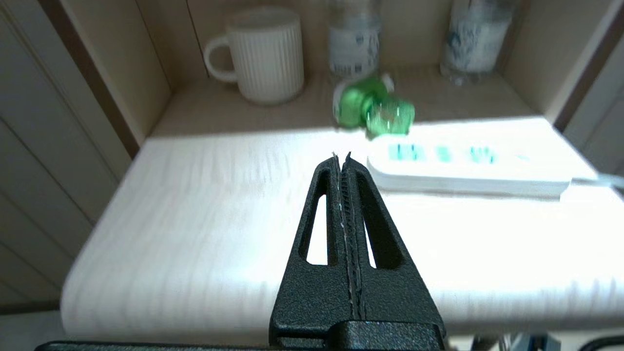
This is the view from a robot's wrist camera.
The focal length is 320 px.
Prompt: If the robot grabbed the ribbed white mug when it meant to grab the white power strip, did it err to the left or right?
Response: left

Prompt: From the middle of the image, which direction, left or right, should a sideways sweep go so that it meets the white power strip on its way to the border?
Response: right

